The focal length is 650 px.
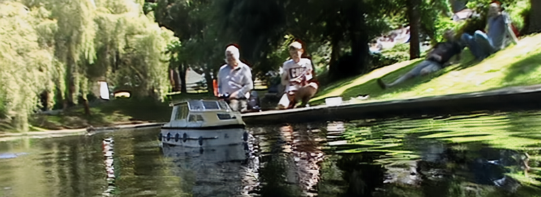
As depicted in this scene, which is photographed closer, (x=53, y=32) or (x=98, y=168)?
(x=98, y=168)

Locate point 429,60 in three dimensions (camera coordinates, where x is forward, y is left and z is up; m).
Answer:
(12.02, -2.94, 0.70)

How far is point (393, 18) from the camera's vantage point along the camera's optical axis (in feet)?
65.9

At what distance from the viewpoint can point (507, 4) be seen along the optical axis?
16469mm

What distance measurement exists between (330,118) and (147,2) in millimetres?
25262

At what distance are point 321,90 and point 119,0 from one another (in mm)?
9392

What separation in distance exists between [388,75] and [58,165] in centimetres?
1053

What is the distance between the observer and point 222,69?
678cm

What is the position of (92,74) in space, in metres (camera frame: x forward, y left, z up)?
(21.33, 5.86, 0.79)

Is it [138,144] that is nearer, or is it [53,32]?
[138,144]

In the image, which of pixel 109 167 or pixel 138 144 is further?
pixel 138 144

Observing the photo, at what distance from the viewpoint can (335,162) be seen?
3438 mm

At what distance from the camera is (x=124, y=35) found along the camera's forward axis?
70.2ft

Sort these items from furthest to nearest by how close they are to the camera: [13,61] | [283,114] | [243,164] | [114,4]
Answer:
[114,4] > [13,61] > [283,114] > [243,164]

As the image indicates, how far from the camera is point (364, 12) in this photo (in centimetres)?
1794

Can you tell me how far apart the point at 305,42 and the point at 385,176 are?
52.3ft

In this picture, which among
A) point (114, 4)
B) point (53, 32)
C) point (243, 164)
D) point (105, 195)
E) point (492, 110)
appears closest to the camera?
point (105, 195)

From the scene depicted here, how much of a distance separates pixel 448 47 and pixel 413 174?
379 inches

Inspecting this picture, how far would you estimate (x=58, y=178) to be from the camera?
3668 mm

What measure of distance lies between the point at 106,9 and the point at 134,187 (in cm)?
1887

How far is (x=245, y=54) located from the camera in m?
17.3

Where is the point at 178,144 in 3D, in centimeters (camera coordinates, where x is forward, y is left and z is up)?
(533, 76, -38)

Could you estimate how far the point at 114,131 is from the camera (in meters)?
11.2
